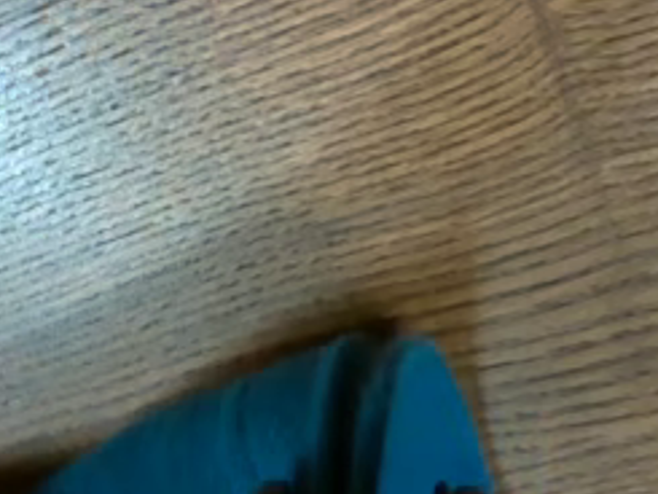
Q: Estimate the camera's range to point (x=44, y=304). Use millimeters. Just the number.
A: 157
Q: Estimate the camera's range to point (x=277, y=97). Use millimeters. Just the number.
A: 133
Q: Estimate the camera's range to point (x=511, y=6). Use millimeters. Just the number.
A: 121
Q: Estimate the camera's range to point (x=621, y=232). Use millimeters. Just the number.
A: 131
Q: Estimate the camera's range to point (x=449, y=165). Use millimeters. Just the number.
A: 132
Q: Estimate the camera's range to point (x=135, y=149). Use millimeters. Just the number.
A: 141
